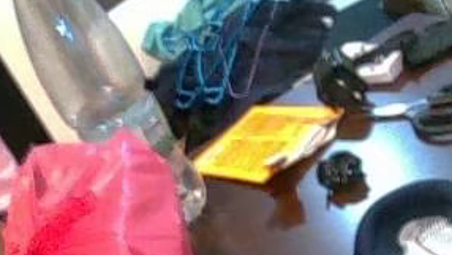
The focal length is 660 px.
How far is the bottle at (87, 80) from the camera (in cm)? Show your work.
Real span ≈ 7.4 cm
Edges: (52, 102), (132, 54)
Span in the image = √((132 − 52)² + (102 − 54)²) = 93 px
Depth = focal length × real span / span in the image = 660 × 7.4 / 93 = 52.5 cm
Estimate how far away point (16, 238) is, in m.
0.428
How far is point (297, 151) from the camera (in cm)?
57.9
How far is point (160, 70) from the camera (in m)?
1.223
